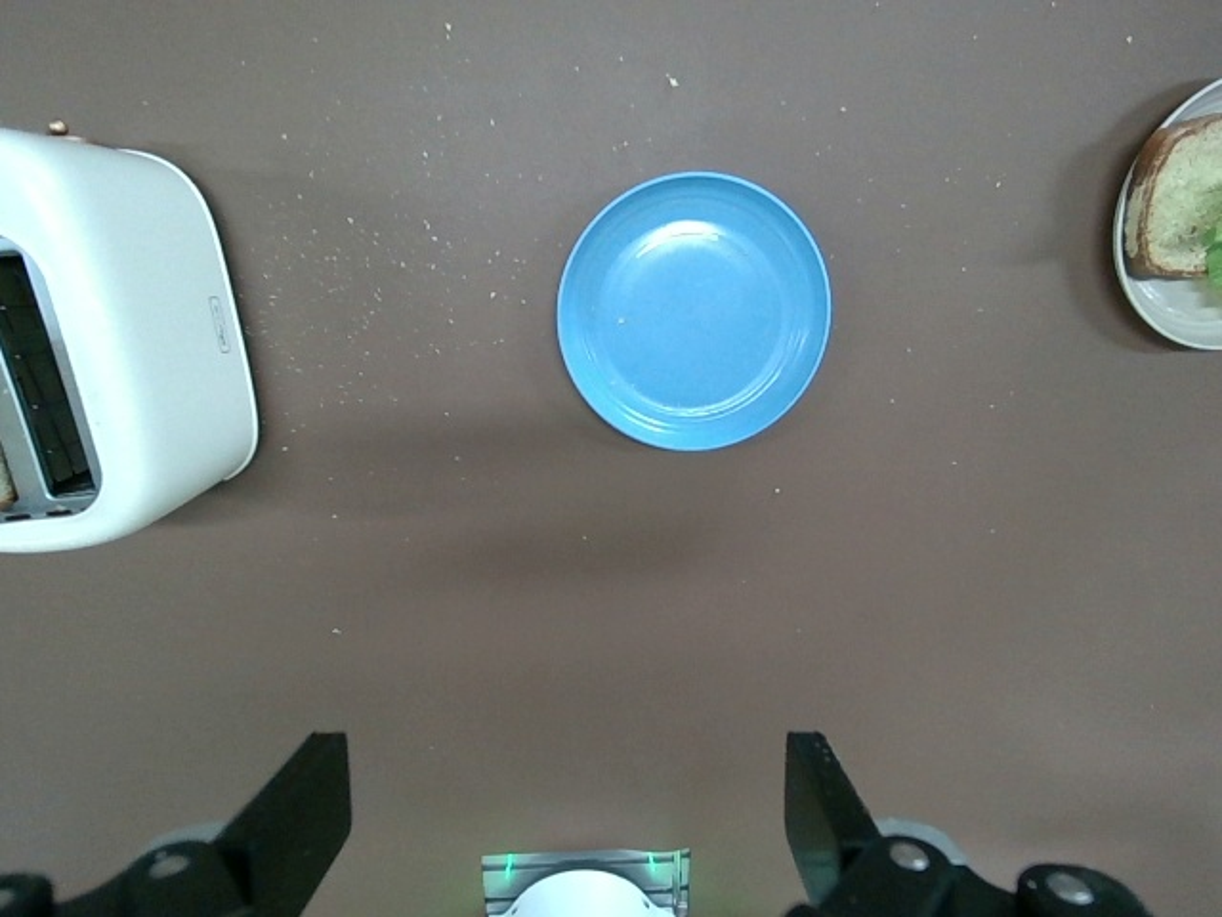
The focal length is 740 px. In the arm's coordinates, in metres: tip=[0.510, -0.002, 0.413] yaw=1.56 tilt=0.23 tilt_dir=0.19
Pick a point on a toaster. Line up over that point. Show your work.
Toaster: at (128, 415)
Going straight down, the gripper lands at: (576, 386)
Error right in the picture ≈ -0.239 m
Error up in the picture ≈ 0.019 m, ignoring height (the point only appears below the landing spot because of the viewpoint)
Picture right, in the arm's axes = (cos(yaw), sin(yaw)) = (cos(1.56), sin(1.56)) = (0.011, 1.000)
Picture up, in the arm's axes = (-sin(yaw), cos(yaw)) = (-1.000, 0.011)
Move = error right × picture right + error up × picture up = -0.239 × (0.011, 1.000) + 0.019 × (-1.000, 0.011) = (-0.022, -0.239) m
New position = tip + move = (0.510, -0.002) + (-0.022, -0.239) = (0.488, -0.241) m
Distance to move = √((-0.022)² + (-0.239)²) = 0.240 m
Lined up before moving (within 0.02 m)? 0.240 ≥ 0.02, so no
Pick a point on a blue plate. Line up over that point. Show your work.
Blue plate: at (694, 314)
Going straight down, the gripper lands at: (576, 386)
Error right in the picture ≈ 0.088 m
Error up in the picture ≈ 0.047 m
Picture right, in the arm's axes = (cos(yaw), sin(yaw)) = (cos(1.56), sin(1.56)) = (0.011, 1.000)
Picture up, in the arm's axes = (-sin(yaw), cos(yaw)) = (-1.000, 0.011)
Move = error right × picture right + error up × picture up = 0.088 × (0.011, 1.000) + 0.047 × (-1.000, 0.011) = (-0.046, 0.089) m
New position = tip + move = (0.510, -0.002) + (-0.046, 0.089) = (0.464, 0.087) m
Distance to move = √((-0.046)² + 0.089²) = 0.100 m
Lined up before moving (within 0.02 m)? 0.100 ≥ 0.02, so no
